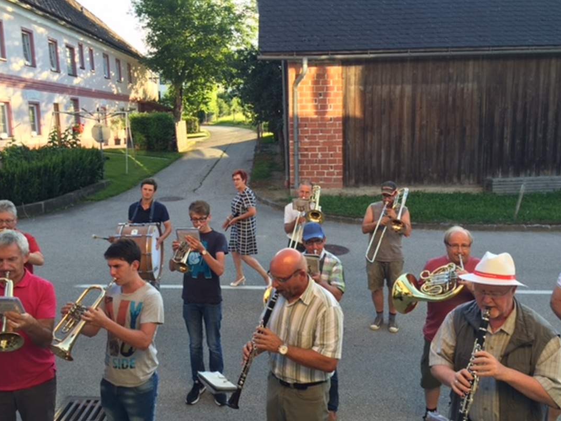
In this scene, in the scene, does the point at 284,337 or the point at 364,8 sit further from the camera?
the point at 364,8

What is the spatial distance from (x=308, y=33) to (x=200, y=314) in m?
12.4

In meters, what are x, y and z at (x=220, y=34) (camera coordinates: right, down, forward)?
(-4.38, -12.69, 36.24)

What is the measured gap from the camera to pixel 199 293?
5086mm

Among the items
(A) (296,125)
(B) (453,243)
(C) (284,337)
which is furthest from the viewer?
(A) (296,125)

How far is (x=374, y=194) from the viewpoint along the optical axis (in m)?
16.0

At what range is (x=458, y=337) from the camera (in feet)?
10.0

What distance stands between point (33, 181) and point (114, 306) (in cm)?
1223

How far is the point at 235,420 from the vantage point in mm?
4807

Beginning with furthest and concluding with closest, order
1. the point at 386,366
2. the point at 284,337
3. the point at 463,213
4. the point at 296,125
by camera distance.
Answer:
the point at 296,125 → the point at 463,213 → the point at 386,366 → the point at 284,337

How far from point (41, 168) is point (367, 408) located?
504 inches

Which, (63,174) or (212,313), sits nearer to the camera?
(212,313)

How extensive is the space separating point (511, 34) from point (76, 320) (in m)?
16.4

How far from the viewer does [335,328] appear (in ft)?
11.2

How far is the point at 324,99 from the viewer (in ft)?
50.5

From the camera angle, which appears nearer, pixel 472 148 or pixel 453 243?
pixel 453 243

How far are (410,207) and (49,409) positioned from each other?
11680 millimetres

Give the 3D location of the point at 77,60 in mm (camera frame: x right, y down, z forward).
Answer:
(-11977, -8858, 29342)

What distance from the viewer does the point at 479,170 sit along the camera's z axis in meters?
16.4

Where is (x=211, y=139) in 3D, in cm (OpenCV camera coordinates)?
(-550, -560, 3962)

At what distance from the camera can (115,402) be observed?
3.67 m

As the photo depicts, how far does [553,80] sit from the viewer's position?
52.9ft

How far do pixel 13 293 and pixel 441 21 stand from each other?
16.1 metres
